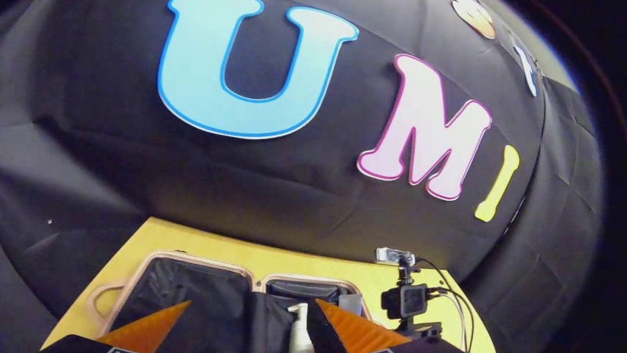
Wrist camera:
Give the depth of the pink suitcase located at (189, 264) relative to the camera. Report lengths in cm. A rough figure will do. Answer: 38
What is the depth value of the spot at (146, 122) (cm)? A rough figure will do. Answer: 33
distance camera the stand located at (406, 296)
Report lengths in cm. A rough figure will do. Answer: 27
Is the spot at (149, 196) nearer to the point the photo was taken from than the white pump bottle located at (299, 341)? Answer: No
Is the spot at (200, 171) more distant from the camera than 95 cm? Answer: No
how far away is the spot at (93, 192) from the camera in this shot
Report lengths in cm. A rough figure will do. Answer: 38
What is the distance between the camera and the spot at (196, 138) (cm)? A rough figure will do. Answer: 37
